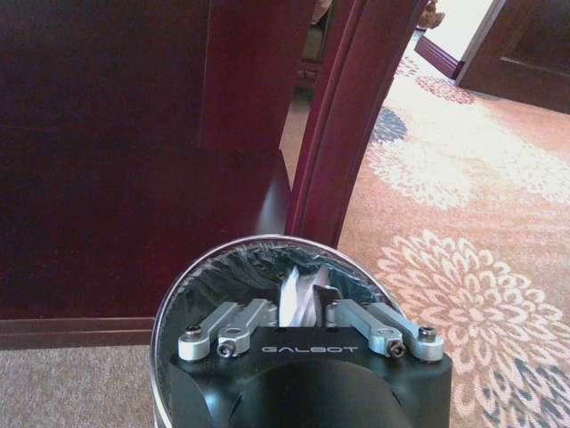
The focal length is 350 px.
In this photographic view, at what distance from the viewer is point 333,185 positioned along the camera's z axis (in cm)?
42.1

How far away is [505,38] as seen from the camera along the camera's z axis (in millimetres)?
1595

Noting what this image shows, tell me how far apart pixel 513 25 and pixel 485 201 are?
1.092 meters

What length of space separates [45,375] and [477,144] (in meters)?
1.421

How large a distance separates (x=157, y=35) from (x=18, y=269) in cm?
44.8

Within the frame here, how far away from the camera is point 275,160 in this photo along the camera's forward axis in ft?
2.667

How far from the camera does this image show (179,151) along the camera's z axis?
0.753 m

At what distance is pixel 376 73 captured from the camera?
348 mm

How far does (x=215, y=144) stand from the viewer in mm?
782

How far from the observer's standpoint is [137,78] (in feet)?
2.166

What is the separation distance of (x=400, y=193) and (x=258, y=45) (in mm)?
526

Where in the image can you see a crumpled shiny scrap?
(298,299)

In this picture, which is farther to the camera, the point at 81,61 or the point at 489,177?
the point at 489,177

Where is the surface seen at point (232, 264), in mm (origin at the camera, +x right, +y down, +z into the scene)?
(-48, 46, 336)

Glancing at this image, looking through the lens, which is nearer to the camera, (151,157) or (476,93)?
(151,157)

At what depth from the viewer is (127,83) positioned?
66.3 centimetres

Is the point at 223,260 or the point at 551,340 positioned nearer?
the point at 223,260

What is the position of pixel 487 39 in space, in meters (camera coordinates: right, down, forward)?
(0.960, -0.824, 1.608)
